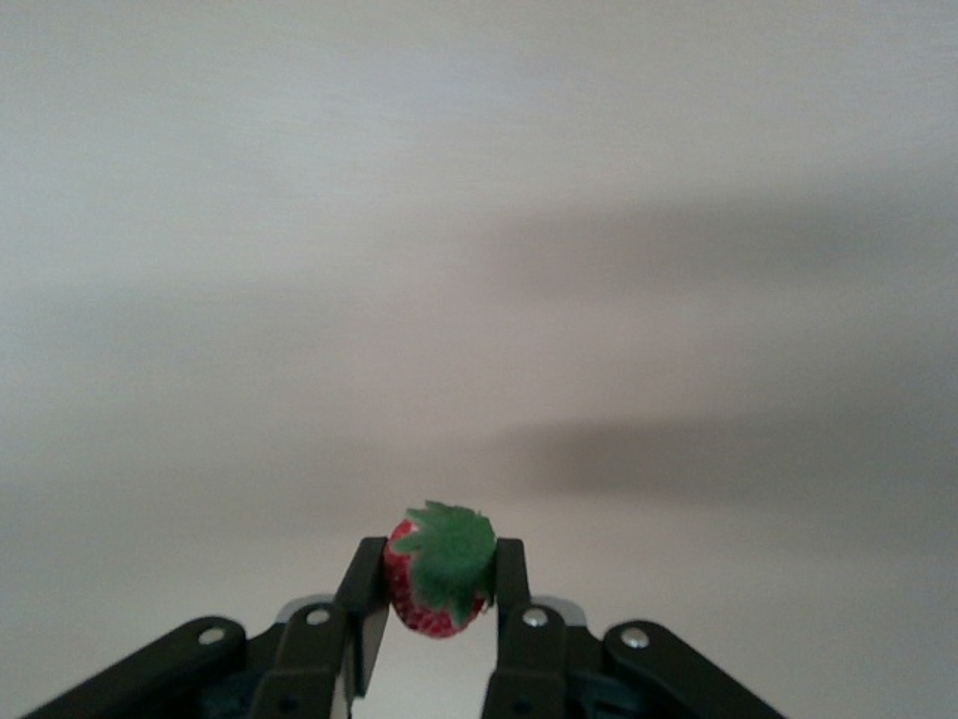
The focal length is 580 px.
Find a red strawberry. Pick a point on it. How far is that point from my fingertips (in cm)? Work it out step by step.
Where the fingertips would meet: pixel (444, 572), depth ≈ 16.4 cm
Red strawberry: pixel (440, 550), depth ≈ 13.7 cm
Forward = object depth − fingertip depth = 13.7 − 16.4 = -2.7 cm
Right of the fingertips ≈ 0.1 cm
Down from the fingertips ≈ -1.5 cm
Total distance = √(forward² + right² + down²) = √((-2.7)² + 0.1² + (-1.5)²) = 3.1 cm
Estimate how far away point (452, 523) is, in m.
0.143
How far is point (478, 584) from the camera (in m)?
0.137
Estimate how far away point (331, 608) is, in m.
0.120
